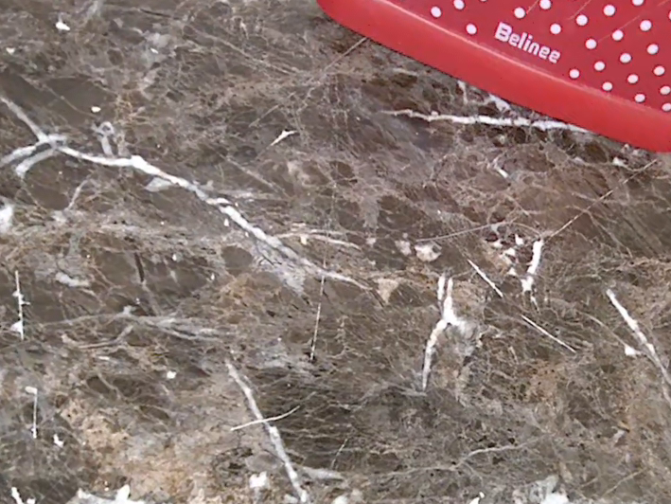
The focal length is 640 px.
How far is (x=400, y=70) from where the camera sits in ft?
1.51

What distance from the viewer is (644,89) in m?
0.41

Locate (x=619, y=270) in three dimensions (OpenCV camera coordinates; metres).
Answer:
(0.194, 0.010, 0.406)

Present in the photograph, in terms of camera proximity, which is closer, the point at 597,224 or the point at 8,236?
the point at 8,236

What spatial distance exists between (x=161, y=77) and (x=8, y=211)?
0.375 feet

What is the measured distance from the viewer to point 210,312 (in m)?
0.36

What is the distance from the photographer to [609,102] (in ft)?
1.38

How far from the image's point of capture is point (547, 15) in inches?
15.46

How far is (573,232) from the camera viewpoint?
0.41 metres

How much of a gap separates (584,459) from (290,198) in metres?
0.23

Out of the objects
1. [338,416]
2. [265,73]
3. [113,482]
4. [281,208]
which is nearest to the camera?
[113,482]

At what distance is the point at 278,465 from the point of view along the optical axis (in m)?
0.33

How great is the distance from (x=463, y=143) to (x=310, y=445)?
0.22 meters

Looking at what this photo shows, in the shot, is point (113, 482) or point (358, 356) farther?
point (358, 356)

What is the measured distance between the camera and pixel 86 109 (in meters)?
0.41

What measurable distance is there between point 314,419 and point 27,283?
15.6cm

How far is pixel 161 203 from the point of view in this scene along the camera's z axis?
15.45 inches

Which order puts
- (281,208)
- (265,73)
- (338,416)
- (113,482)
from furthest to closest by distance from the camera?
(265,73) → (281,208) → (338,416) → (113,482)

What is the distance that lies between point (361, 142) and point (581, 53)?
0.491ft

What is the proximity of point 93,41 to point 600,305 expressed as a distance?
1.128 ft

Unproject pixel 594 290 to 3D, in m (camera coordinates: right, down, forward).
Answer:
(0.172, 0.023, 0.396)

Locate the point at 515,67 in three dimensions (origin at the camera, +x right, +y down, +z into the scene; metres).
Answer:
(0.122, -0.112, 0.426)
